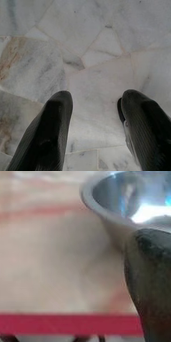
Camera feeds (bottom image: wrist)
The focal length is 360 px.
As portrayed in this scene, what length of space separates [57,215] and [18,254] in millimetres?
69

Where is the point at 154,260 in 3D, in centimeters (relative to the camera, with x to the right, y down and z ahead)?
(1.5, 0.1, 8.6)

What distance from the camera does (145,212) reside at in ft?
0.976

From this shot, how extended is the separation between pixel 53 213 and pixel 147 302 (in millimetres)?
242

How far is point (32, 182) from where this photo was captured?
395 mm

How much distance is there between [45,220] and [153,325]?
0.234 m

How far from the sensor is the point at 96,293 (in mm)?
230

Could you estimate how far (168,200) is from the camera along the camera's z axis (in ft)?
0.980

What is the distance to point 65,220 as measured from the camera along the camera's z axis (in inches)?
12.32

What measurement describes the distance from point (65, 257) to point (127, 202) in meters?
0.069

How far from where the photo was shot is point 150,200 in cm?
29.8

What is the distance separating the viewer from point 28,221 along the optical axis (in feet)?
1.021

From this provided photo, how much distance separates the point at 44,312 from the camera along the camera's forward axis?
214mm

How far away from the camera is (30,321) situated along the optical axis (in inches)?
8.49

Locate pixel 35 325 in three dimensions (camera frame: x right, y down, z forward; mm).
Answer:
(-30, 42, 217)

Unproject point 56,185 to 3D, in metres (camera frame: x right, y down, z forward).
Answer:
(-0.032, -0.075, 0.383)
